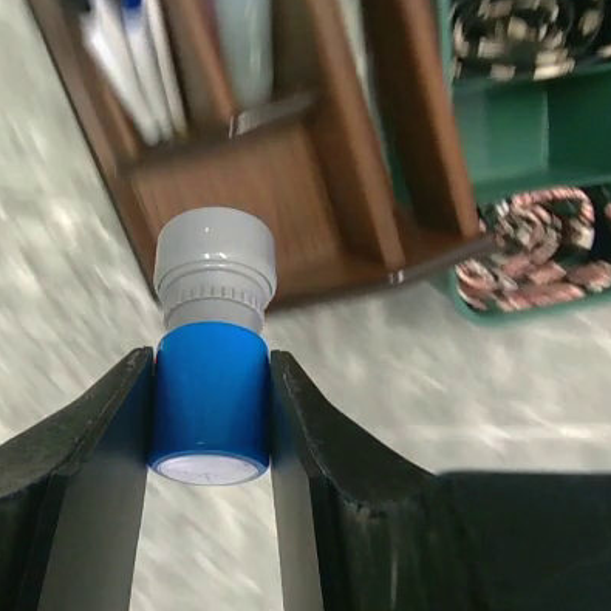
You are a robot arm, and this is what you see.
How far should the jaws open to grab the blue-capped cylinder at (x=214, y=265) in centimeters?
2.4 centimetres
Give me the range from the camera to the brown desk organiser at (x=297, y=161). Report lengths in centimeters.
27.3 centimetres
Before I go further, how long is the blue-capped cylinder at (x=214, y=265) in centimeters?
6.8 centimetres
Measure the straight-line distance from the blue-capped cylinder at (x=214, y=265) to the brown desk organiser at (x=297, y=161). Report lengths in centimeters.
13.9 centimetres
